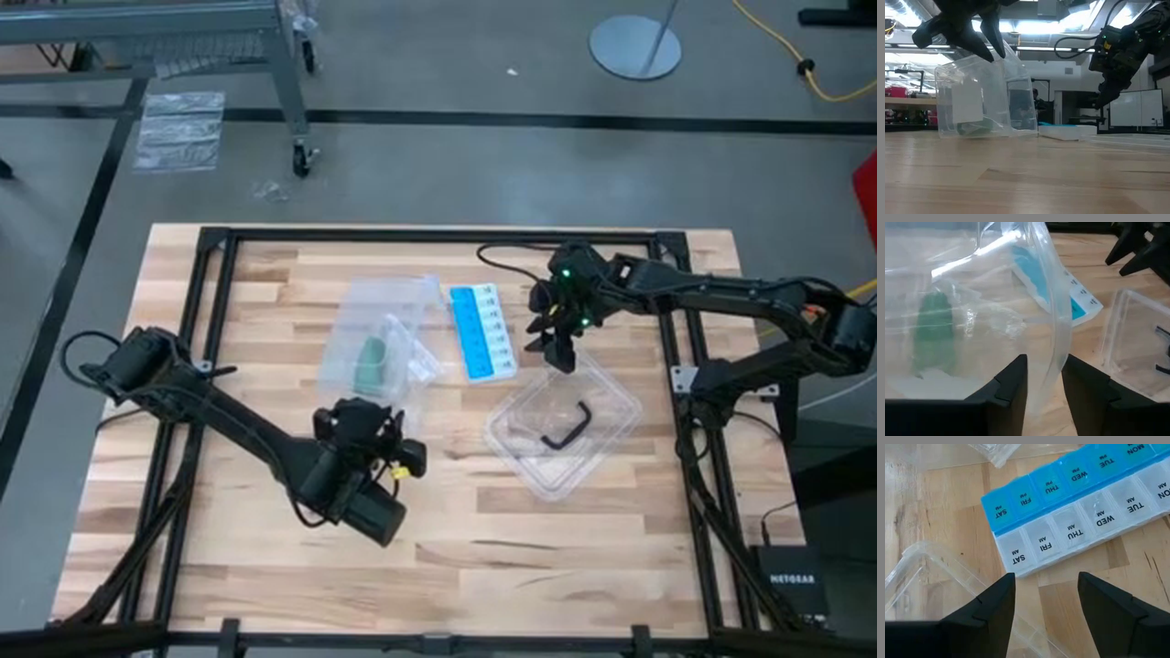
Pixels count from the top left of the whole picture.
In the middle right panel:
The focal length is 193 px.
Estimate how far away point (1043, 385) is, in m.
0.253
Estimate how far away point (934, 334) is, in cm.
26.1
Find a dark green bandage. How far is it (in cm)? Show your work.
Location: (935, 332)
Edge pixels: (915, 331), (952, 330)
Size in the image = sqrt((952 - 915)^2 + (331 - 330)^2) = 37 px
Physical size ≈ 4.8 cm
Depth = focal length * physical size / size in the image = 193 * 4.8 / 37 = 25.0 cm
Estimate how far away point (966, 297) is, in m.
0.313
